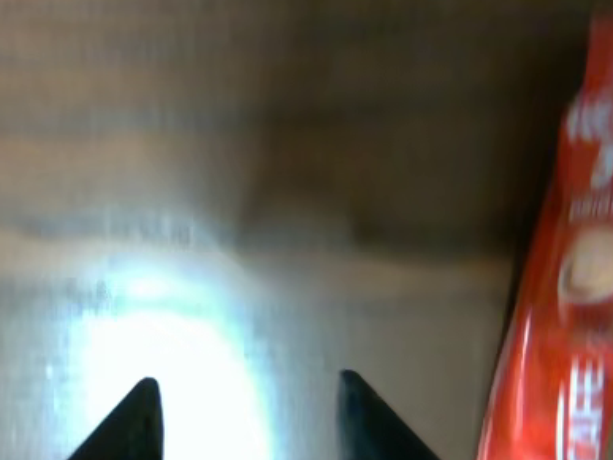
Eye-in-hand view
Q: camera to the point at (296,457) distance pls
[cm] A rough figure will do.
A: ~14 cm
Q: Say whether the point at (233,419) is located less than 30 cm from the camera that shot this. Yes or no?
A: yes
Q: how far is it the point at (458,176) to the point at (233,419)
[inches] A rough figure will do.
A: ~3 in
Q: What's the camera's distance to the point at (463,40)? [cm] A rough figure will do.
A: ~12 cm
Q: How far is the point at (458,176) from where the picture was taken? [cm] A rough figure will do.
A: ~13 cm
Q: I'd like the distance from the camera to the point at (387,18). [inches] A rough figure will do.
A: ~5 in
